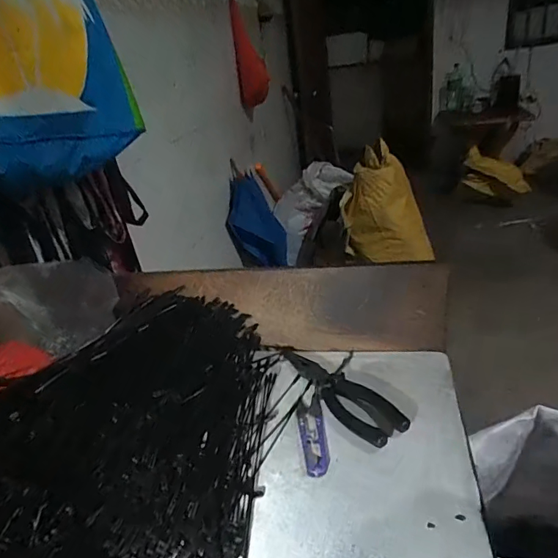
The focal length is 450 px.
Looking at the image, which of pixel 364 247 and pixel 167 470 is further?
pixel 364 247

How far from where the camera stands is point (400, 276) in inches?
19.66

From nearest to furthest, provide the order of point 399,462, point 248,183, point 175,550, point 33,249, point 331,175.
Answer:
point 175,550 < point 399,462 < point 33,249 < point 248,183 < point 331,175

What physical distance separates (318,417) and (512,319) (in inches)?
73.10

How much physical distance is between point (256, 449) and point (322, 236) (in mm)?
1721

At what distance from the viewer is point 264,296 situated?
541 millimetres

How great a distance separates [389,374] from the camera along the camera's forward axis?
1.646 ft

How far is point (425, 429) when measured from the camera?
1.387ft

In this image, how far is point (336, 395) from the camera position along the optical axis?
46.9 cm

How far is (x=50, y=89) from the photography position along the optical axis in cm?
54.2

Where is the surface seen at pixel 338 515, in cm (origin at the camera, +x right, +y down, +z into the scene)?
(4.7, 18.8, 35.8)

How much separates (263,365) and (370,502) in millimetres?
193

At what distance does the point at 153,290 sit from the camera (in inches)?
21.82

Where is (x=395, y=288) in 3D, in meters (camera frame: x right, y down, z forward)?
(0.132, 0.010, 0.507)

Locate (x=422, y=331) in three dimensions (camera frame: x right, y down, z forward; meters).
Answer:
(0.167, 0.061, 0.524)

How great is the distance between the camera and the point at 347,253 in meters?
2.137

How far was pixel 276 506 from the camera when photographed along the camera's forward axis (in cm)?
37.2

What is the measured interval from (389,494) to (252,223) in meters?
1.416

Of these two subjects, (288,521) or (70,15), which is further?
(70,15)

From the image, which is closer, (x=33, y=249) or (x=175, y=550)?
(x=175, y=550)

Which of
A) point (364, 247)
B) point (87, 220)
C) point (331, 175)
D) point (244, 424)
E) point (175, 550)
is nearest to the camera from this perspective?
point (175, 550)

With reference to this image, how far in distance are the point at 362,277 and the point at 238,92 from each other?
5.850ft

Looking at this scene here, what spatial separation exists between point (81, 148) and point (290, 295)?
33.8 cm
